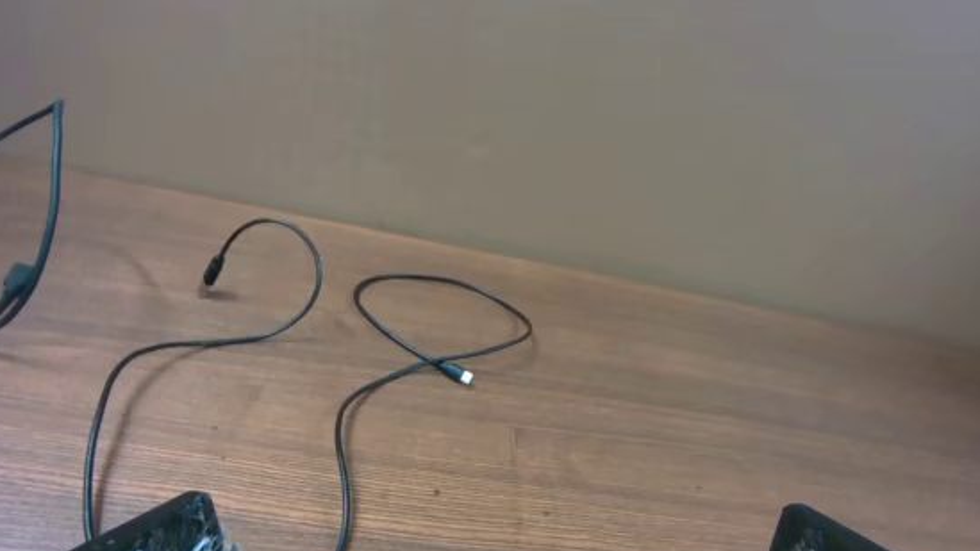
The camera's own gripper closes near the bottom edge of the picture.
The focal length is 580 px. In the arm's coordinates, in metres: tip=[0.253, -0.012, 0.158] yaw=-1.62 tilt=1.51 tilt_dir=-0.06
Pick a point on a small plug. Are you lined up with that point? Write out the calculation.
Small plug: pixel (461, 375)
Spot straight below the gripper: below the picture
Gap right in the picture ≈ 0.006 m
Gap up in the picture ≈ 0.282 m
Picture right, in the arm's axes = (cos(yaw), sin(yaw)) = (cos(-1.62), sin(-1.62)) = (-0.049, -0.999)
Picture up, in the arm's axes = (-sin(yaw), cos(yaw)) = (0.999, -0.049)
Move = gap right · picture right + gap up · picture up = 0.006 · (-0.049, -0.999) + 0.282 · (0.999, -0.049) = (0.281, -0.020) m
Target = tip + move = (0.253, -0.012) + (0.281, -0.020) = (0.534, -0.032) m
Distance to move = √(0.281² + (-0.020)²) = 0.282 m
Lined up (within 0.02 m)? 0.282 ≥ 0.02, so no
